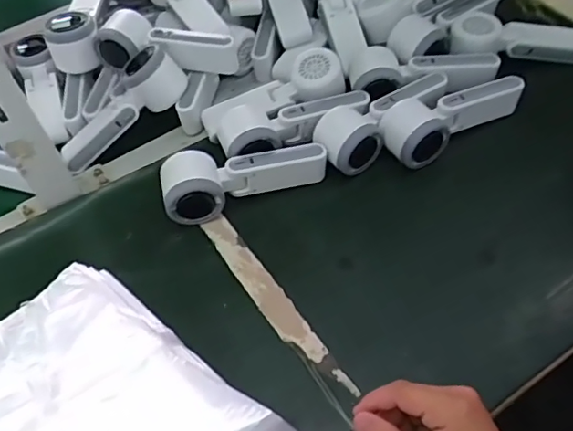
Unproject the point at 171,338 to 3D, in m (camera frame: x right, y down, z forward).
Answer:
(-0.096, 0.102, 0.459)

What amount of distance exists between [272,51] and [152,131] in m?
0.173

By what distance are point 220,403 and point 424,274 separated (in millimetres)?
261

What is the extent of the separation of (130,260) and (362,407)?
26.5 cm

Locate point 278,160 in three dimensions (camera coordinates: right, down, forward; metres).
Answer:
(-0.008, -0.056, 0.556)

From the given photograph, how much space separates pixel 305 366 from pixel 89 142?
0.338 m

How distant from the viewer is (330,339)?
28.39 inches

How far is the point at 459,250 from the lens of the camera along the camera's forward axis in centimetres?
51.0

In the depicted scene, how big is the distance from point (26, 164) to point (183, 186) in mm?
152

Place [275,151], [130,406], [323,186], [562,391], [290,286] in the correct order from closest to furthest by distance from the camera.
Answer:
1. [130,406]
2. [275,151]
3. [323,186]
4. [290,286]
5. [562,391]

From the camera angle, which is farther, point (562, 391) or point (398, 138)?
point (562, 391)

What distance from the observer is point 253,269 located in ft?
1.729

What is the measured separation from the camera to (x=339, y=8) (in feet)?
2.176

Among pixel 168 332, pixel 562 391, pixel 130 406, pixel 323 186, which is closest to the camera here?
pixel 130 406

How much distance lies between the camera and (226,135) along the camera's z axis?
58.3 cm

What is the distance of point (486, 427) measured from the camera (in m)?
0.383

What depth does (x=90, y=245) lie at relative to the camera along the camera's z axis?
0.548 metres

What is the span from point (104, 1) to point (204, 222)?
372 mm

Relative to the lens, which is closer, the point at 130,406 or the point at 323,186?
the point at 130,406

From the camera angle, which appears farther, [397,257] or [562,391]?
[562,391]

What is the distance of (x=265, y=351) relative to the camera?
48.3cm

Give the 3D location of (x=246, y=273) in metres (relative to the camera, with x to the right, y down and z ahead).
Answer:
(-0.038, 0.055, 0.525)

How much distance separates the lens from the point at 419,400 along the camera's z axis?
15.04 inches
